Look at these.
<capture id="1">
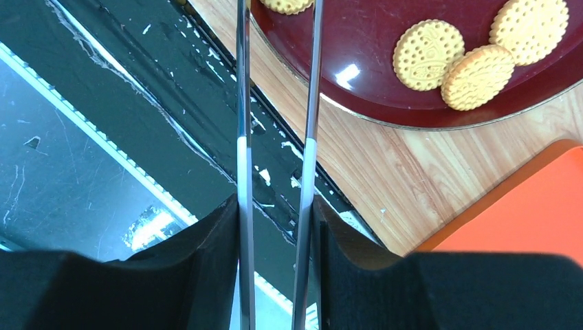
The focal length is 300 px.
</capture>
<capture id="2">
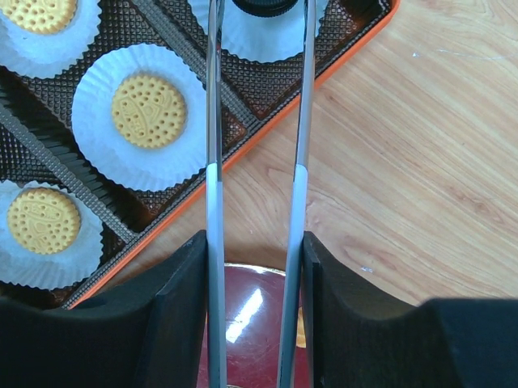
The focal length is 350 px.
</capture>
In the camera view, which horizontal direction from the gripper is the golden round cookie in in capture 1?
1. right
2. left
1
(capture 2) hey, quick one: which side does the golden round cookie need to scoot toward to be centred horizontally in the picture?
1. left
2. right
2
